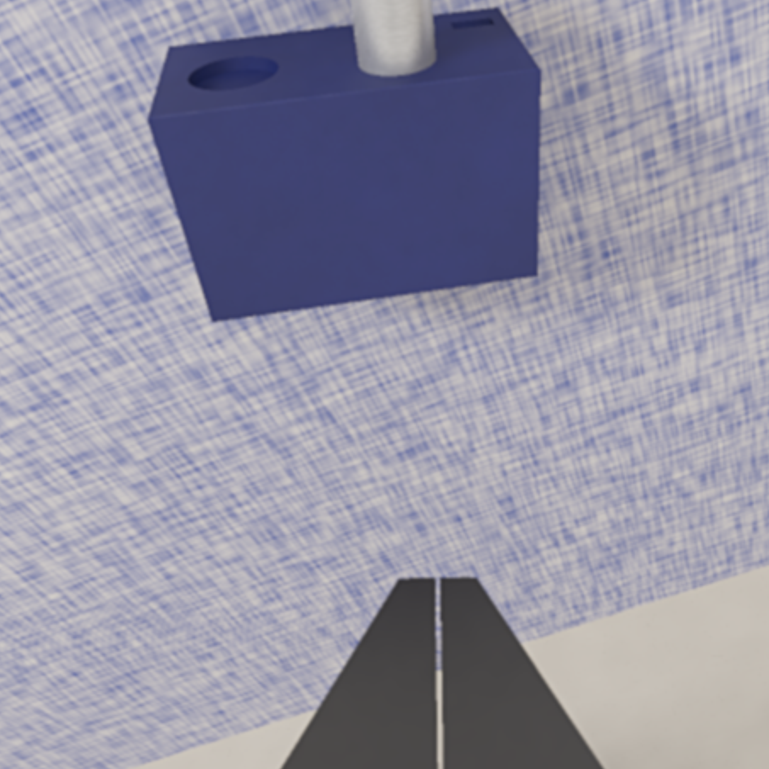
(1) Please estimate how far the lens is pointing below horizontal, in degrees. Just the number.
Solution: 50
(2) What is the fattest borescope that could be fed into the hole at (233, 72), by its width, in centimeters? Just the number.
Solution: 2.9
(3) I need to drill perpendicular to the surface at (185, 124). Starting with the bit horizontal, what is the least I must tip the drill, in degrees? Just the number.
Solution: 90
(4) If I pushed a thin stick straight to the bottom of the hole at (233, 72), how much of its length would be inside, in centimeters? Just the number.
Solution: 0.4
